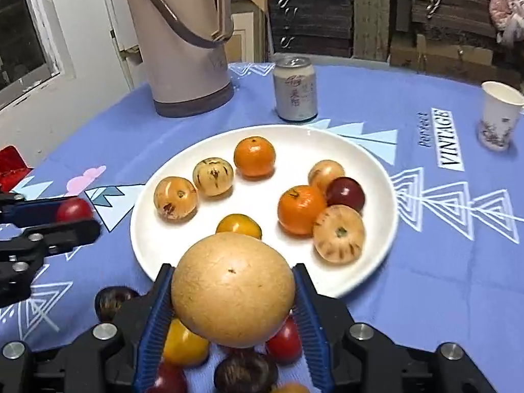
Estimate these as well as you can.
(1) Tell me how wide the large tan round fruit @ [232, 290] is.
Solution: 4.3 centimetres.
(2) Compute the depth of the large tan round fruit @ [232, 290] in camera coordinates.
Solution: 9.7 centimetres.
